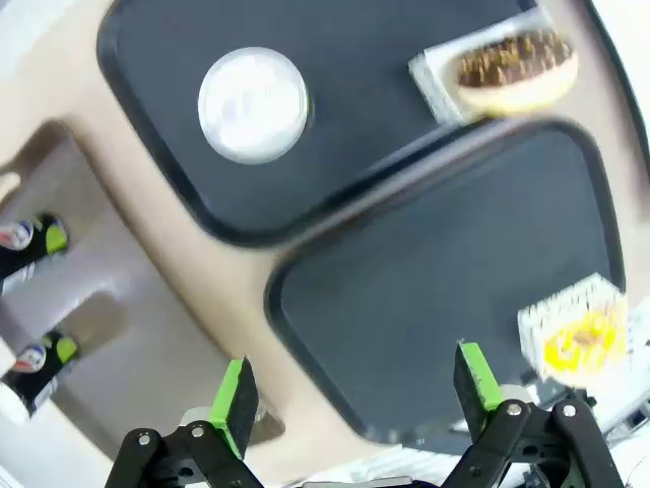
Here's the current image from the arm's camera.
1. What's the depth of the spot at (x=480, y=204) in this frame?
11.4 in.
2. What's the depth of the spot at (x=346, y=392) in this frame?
14.1 in.
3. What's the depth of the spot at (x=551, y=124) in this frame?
10.3 in.
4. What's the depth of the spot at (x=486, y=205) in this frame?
11.4 in.
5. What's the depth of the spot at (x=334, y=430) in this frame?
15.1 in.
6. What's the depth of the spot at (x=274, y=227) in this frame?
11.5 in.
